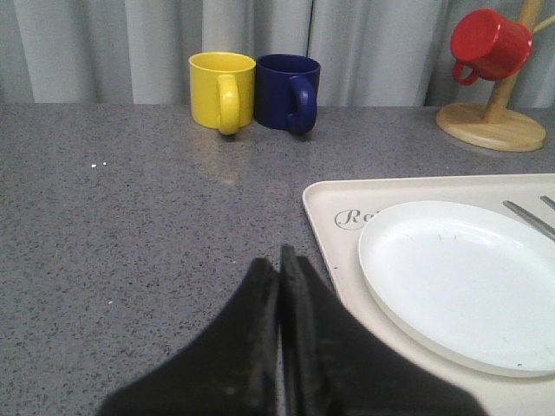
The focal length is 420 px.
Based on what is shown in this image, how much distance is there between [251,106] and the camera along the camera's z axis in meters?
0.585

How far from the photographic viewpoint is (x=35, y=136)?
521 mm

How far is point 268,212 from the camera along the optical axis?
0.418 m

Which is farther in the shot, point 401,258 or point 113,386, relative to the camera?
point 401,258

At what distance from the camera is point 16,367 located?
26.5cm

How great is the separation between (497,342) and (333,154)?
0.950ft

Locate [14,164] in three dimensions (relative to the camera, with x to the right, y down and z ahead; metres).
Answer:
(-0.286, -0.027, 0.464)

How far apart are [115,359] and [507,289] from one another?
0.982 feet

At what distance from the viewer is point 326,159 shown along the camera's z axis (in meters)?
0.523

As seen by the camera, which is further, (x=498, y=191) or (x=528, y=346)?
(x=498, y=191)

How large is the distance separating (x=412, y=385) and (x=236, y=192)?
390 mm

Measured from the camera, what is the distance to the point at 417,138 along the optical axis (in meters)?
0.591

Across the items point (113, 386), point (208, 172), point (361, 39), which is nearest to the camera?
point (113, 386)

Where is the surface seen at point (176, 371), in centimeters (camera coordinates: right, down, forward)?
(-1.5, 2.7, 6.4)

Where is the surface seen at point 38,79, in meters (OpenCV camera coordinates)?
(-0.333, -0.152, 0.596)

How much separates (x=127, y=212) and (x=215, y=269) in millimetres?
116

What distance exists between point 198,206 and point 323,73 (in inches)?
12.76

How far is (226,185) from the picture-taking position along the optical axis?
45.6cm

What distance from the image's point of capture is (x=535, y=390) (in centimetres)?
27.4

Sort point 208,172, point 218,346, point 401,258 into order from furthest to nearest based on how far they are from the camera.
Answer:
1. point 208,172
2. point 401,258
3. point 218,346

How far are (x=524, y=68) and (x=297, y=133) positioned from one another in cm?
40.8

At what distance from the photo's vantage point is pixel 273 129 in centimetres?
58.5

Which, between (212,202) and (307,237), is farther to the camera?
(212,202)
